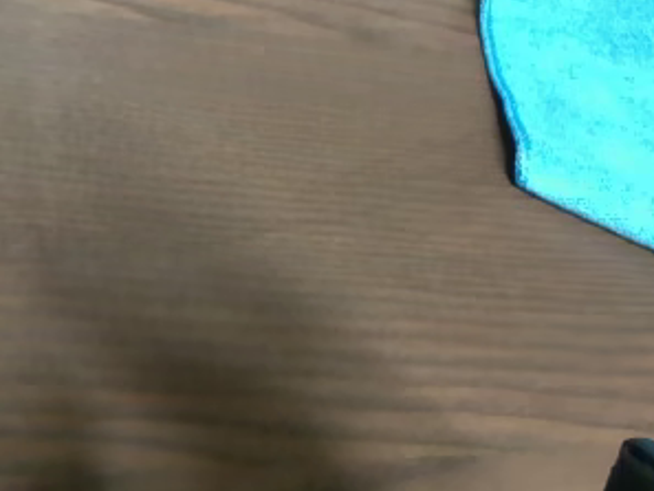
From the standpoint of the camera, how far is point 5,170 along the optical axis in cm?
22.6

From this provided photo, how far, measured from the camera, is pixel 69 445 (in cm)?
18.8

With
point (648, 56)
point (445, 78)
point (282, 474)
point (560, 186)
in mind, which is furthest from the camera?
point (648, 56)

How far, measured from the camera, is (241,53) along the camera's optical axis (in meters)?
0.29

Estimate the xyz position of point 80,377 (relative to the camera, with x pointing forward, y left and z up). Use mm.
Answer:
(199, 70, -37)

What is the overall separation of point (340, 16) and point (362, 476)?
201 millimetres

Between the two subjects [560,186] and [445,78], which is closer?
[560,186]

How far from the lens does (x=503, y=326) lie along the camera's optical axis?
252mm

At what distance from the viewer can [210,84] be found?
0.894 ft

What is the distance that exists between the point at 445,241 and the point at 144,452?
13.1 centimetres

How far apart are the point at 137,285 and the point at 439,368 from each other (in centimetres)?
10.0

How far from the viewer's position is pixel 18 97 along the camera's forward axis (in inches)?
9.55

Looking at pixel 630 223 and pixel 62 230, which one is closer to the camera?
pixel 62 230

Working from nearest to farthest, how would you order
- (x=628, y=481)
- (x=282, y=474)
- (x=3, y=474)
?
(x=628, y=481) < (x=3, y=474) < (x=282, y=474)

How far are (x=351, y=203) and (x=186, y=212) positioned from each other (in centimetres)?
6.1

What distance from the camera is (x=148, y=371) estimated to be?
0.675 feet

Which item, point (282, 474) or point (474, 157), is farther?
point (474, 157)

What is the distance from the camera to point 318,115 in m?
0.28

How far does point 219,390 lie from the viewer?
20.9cm

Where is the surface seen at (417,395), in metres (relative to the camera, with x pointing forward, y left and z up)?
(0.228, -0.027, -0.047)

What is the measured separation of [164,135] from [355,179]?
7.2cm

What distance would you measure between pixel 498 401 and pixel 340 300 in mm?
60

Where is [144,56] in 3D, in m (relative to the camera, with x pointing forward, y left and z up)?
(0.271, 0.071, 0.074)
